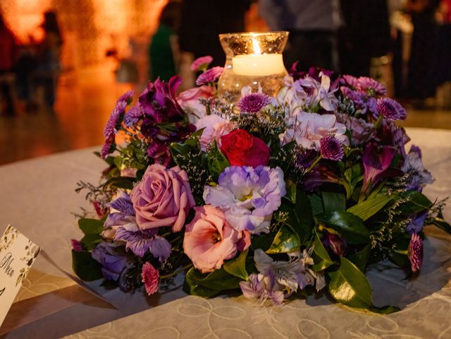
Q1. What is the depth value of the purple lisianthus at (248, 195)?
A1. Depth: 81.7 centimetres.

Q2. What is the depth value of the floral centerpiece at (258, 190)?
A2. Depth: 81.0 centimetres.

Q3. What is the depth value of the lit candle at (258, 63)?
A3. Depth: 96.3 centimetres.

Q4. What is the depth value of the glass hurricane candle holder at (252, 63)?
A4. Depth: 96.4 centimetres.

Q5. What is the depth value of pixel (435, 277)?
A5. Depth: 86.0 centimetres.

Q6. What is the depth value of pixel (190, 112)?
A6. Depth: 95.4 centimetres.

